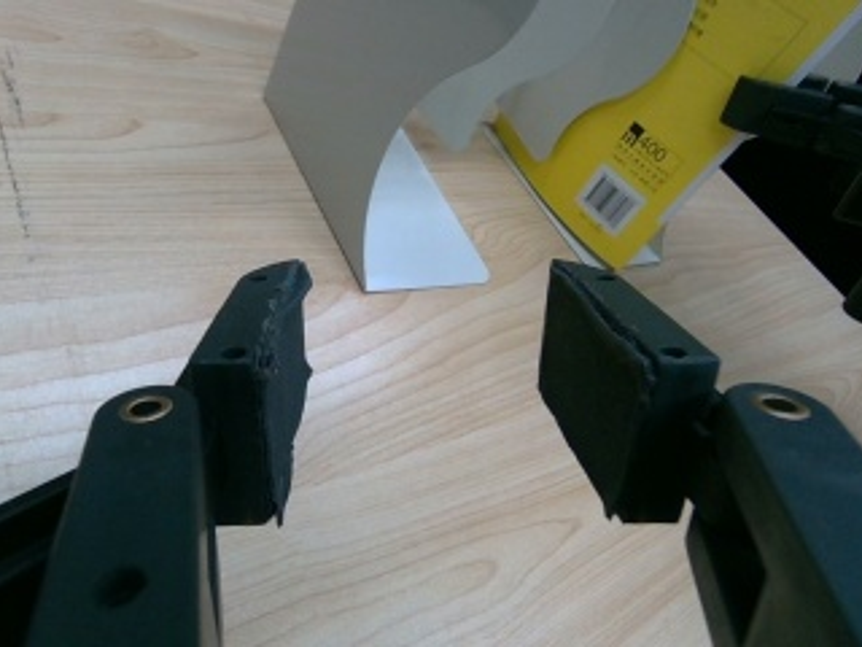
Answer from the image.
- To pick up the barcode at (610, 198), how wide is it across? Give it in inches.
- Close to 1.2 inches.
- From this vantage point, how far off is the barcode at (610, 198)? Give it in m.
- Maybe 0.355 metres.
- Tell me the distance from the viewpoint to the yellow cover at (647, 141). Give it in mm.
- Maybe 332 millimetres.
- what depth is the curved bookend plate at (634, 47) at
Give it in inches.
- 12.7 inches, roughly.
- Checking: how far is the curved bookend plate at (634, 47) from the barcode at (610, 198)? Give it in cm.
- Roughly 8.4 centimetres.
